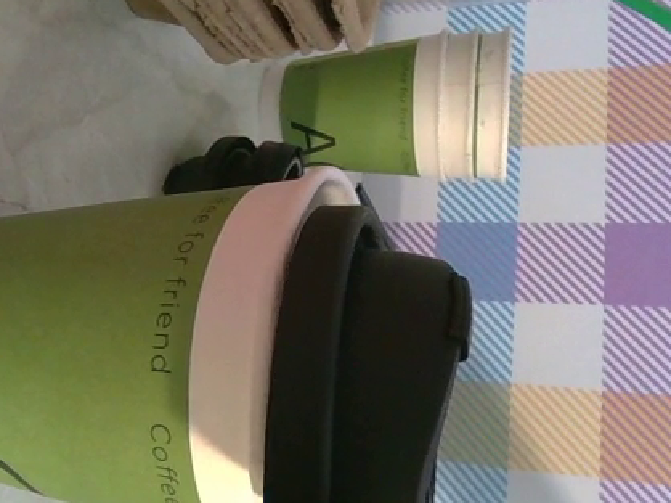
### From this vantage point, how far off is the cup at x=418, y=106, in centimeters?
34.7 cm

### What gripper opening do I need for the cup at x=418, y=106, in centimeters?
7.2 cm

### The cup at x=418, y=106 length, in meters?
0.145 m

